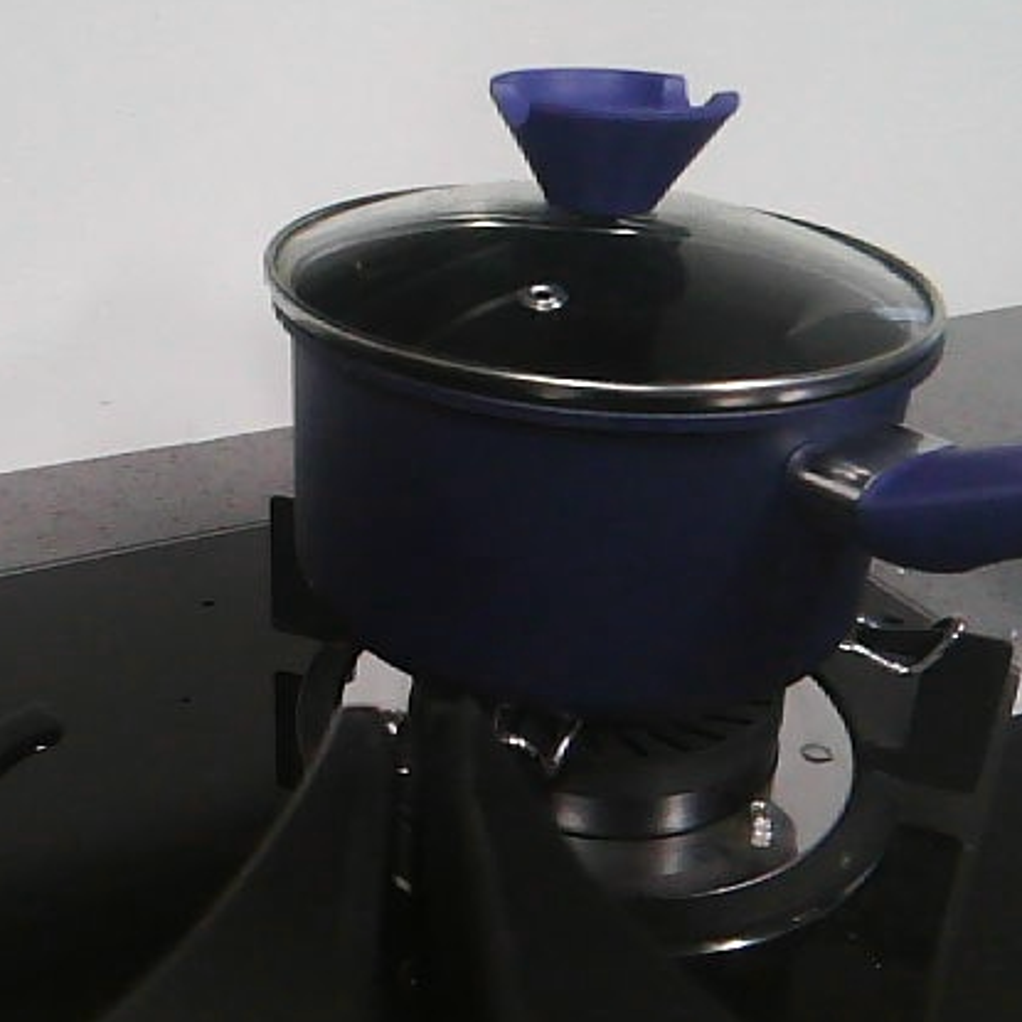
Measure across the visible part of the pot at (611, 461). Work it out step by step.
Actual size ≈ 13.7 cm
Opposite edges: (706, 104), (768, 694)
Size in the image = √((768 - 706)² + (694 - 104)²) = 593 px
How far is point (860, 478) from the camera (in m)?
0.239
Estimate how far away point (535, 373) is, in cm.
23.6
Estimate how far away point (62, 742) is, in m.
0.378
